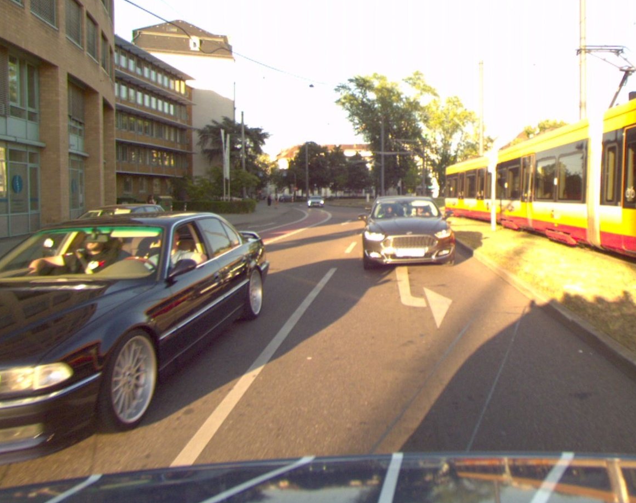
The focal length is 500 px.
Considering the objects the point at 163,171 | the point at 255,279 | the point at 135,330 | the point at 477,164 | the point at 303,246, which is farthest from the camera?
the point at 163,171

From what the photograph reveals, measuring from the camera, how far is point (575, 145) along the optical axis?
1098cm

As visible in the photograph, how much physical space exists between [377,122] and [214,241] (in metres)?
69.6

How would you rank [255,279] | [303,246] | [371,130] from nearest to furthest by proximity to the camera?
[255,279], [303,246], [371,130]

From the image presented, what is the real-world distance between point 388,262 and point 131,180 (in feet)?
164

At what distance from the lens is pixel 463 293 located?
785cm

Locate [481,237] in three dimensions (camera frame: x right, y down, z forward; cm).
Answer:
(548, -46, 1599)

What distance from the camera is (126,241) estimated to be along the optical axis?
16.0 feet

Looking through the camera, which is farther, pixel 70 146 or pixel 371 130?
pixel 371 130

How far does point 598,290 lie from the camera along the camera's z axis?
7.18 meters

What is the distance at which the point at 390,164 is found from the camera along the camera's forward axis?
76004mm

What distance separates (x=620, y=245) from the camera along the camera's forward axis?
9084mm

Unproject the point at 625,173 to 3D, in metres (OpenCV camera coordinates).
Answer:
(5.88, -1.46, 8.66)

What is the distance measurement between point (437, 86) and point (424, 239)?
7061cm

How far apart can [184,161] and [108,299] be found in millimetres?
63522

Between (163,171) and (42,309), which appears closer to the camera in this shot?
(42,309)

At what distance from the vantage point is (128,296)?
4.33 meters

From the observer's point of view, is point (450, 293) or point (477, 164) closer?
point (450, 293)

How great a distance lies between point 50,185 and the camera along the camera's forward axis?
22246 millimetres

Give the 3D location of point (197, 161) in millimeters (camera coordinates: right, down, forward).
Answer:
(-15491, -12265, 70343)

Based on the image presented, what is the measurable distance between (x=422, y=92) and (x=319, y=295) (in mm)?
72464

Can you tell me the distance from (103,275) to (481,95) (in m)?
33.9

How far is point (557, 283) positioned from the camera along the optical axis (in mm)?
7657
